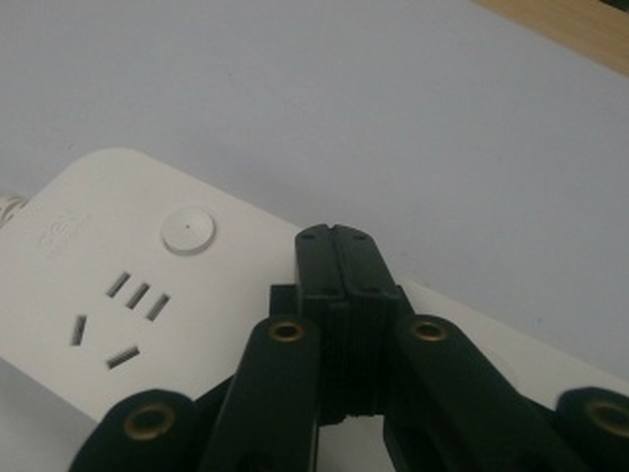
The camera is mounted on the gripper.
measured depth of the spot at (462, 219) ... 16.2 centimeters
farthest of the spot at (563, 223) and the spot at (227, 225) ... the spot at (563, 223)
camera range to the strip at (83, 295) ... 10.0 centimeters
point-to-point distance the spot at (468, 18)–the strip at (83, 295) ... 22.1 centimeters
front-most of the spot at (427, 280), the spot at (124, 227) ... the spot at (124, 227)
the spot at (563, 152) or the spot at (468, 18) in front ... the spot at (563, 152)
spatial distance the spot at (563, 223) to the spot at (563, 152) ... 3.6 centimeters
